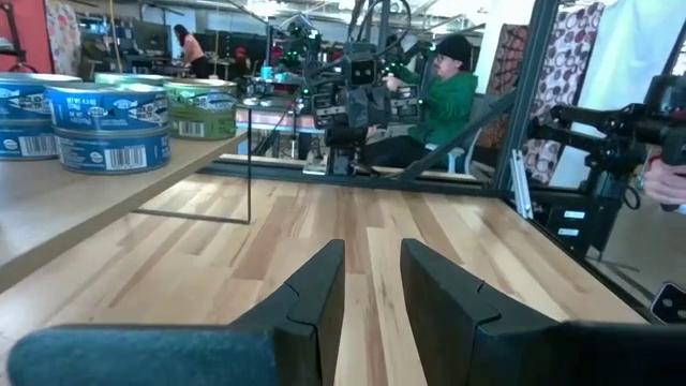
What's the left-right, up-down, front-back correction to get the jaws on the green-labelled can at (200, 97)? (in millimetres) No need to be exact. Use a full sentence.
In the tool frame, the green-labelled can at (200, 97) is offset from the fingertips by 180 mm left, 26 mm up and 321 mm forward.
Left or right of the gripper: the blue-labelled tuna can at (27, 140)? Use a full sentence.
To grasp the blue-labelled tuna can at (27, 140), the jaws have to slide left.
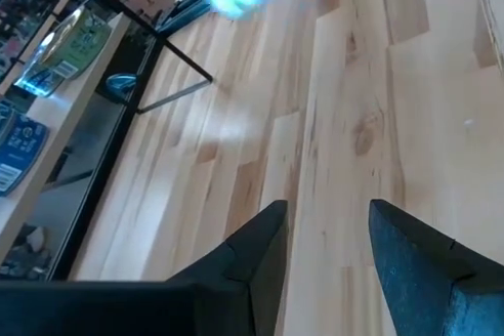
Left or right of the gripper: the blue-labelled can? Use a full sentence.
To grasp the blue-labelled can, the jaws have to slide left.
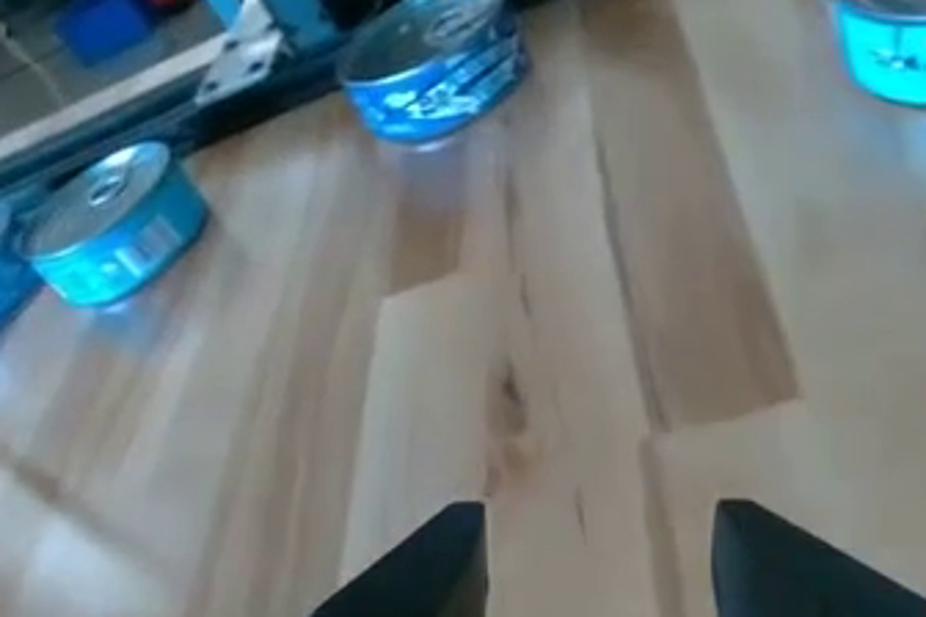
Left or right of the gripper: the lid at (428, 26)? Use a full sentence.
To grasp the lid at (428, 26), the jaws have to slide left.
